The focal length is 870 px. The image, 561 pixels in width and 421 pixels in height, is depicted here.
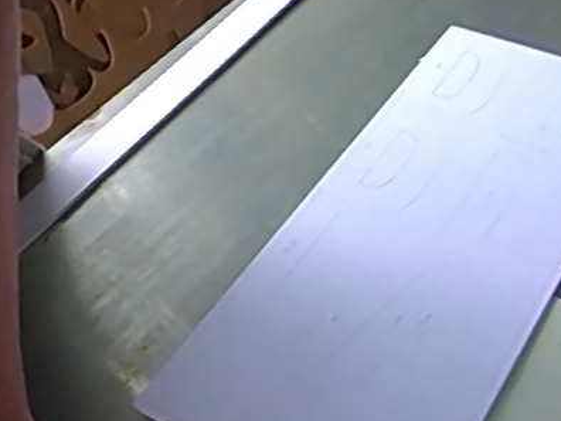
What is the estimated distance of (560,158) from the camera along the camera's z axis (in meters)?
0.49

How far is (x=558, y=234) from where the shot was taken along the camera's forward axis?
1.506ft

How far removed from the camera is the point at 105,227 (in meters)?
0.50

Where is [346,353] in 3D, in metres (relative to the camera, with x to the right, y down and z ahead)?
(0.031, 0.068, 0.411)

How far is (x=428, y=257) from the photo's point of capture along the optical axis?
1.487ft

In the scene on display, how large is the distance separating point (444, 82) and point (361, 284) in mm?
170

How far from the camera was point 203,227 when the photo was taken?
51.8cm

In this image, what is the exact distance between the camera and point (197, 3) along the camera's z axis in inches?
59.38

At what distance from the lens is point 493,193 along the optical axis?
48.2 centimetres

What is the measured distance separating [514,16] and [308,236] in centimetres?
25.8

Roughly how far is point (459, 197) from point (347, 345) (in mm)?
119

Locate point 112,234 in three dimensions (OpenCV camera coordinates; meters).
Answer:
(-0.095, 0.014, 0.493)

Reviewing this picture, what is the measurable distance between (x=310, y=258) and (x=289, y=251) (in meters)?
0.01

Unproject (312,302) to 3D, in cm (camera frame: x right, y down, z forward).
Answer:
(1.6, 4.6, 43.0)

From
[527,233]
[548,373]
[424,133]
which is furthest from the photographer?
[424,133]

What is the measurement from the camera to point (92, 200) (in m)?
0.50

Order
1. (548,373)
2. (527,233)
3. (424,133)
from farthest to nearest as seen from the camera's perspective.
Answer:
(424,133)
(527,233)
(548,373)

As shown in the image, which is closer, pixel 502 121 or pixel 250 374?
pixel 250 374

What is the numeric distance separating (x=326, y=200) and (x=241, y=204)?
2.69 inches

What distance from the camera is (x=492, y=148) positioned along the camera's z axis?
502 mm

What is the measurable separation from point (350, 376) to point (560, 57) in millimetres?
269

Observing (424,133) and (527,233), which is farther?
(424,133)

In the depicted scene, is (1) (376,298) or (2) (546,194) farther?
(2) (546,194)
